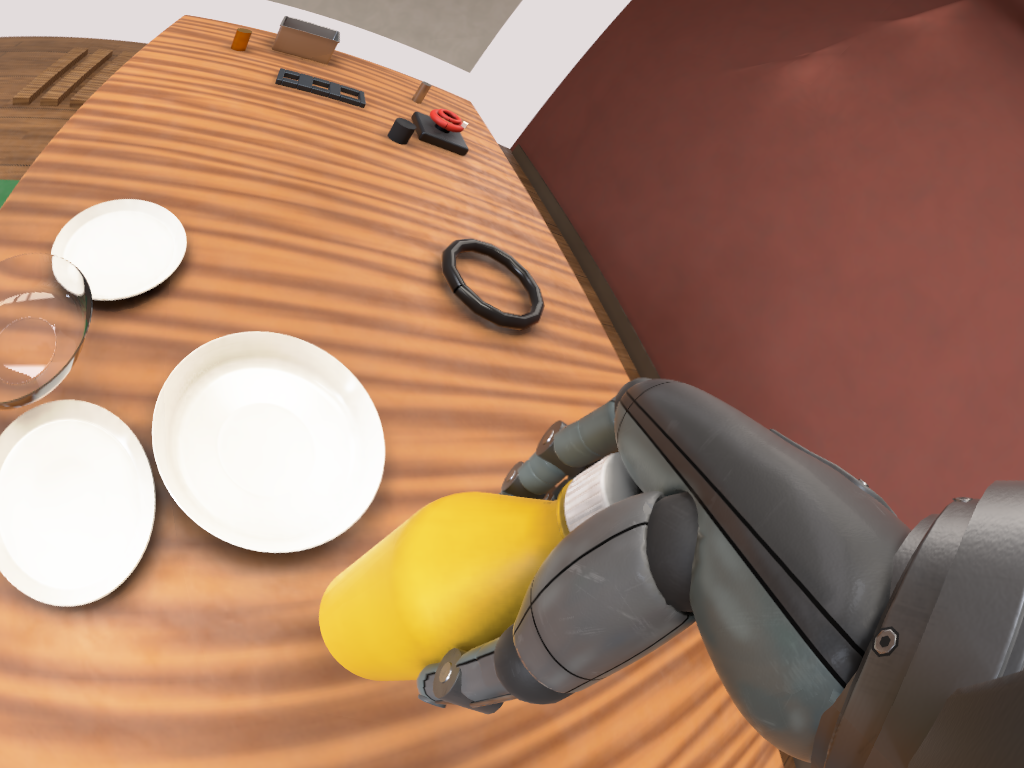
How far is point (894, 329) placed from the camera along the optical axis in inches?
63.18

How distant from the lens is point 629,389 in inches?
5.48

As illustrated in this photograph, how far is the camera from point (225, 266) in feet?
1.487

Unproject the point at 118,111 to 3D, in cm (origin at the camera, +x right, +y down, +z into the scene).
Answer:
(-68.5, -47.4, 44.4)

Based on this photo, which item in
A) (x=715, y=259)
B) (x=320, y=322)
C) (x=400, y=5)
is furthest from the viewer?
(x=400, y=5)

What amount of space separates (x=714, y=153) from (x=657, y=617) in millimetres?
3084

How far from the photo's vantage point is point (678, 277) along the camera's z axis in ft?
8.677

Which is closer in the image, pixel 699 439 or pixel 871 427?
pixel 699 439

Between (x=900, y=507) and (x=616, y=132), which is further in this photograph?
(x=616, y=132)

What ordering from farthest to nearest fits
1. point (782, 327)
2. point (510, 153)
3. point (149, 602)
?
point (510, 153) > point (782, 327) > point (149, 602)

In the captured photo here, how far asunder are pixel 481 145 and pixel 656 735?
54.95 inches

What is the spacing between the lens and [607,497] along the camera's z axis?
0.112 m

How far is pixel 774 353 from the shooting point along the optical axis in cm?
214.0

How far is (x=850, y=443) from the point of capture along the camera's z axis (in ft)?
5.815

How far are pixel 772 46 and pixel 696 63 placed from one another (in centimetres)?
61.8

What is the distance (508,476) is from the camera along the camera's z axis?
21.0cm

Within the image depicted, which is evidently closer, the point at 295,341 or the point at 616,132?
the point at 295,341

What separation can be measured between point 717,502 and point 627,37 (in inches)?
168.17

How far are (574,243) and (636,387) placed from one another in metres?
3.428

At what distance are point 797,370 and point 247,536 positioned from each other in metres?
2.463

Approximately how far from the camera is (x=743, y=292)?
229.4cm

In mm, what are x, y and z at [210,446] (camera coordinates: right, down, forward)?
(-274, 57, 335)

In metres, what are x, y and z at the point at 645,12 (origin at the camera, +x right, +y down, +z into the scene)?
(1.156, -3.217, 2.759)
